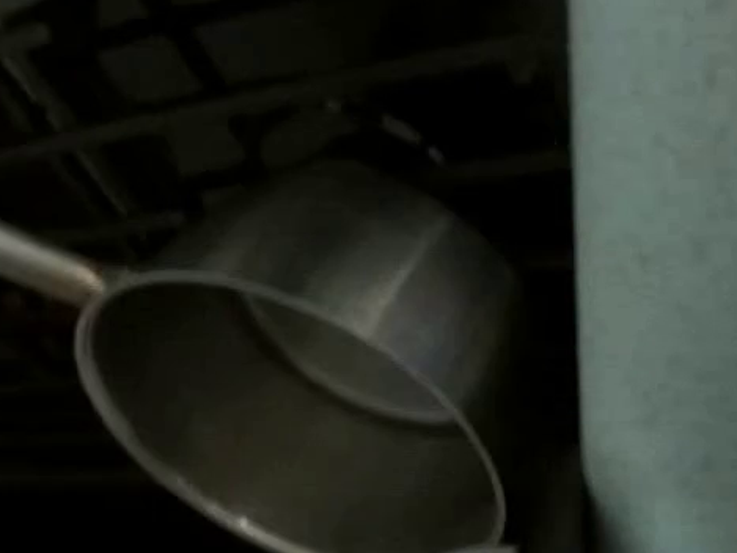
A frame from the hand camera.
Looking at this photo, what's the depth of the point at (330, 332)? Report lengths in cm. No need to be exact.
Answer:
58 cm
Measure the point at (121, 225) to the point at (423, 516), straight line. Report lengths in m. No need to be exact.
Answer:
0.23 m
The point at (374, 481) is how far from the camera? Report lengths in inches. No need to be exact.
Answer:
23 in
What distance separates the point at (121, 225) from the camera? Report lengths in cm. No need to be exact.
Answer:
65 cm
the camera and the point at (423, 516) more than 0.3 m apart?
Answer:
Yes
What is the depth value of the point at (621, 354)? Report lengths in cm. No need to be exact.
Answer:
12 cm
